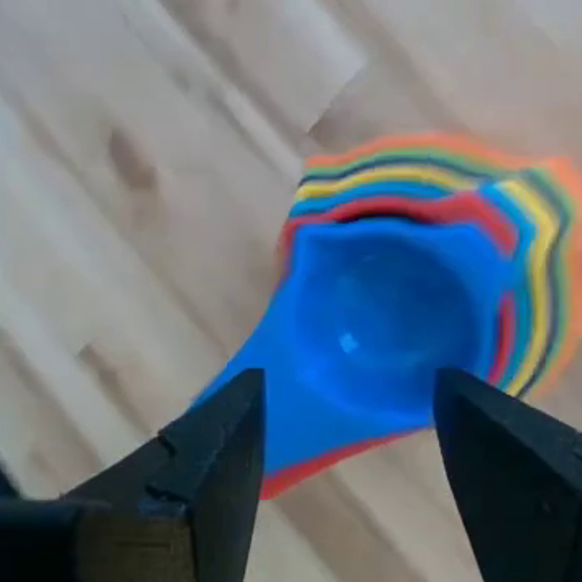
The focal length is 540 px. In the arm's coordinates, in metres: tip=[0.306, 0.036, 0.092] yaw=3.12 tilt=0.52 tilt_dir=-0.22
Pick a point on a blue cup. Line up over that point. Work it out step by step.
Blue cup: pixel (387, 321)
Where the gripper would land: (414, 339)
Gap right in the image: about -0.008 m
Gap up in the image: about 0.003 m
Image right, in the arm's axes = (cos(yaw), sin(yaw)) = (cos(3.12), sin(3.12)) = (-1.000, 0.022)
Image up, in the arm's axes = (-sin(yaw), cos(yaw)) = (-0.022, -1.000)
Move = gap right * image right + gap up * image up = -0.008 * (-1.000, 0.022) + 0.003 * (-0.022, -1.000) = (0.008, -0.003) m
Target = tip + move = (0.306, 0.036) + (0.008, -0.003) = (0.314, 0.033) m
Length of the move = sqrt(0.008^2 + (-0.003)^2) = 0.009 m
Lined up already (within 0.02 m)? 0.009 < 0.02, so yes
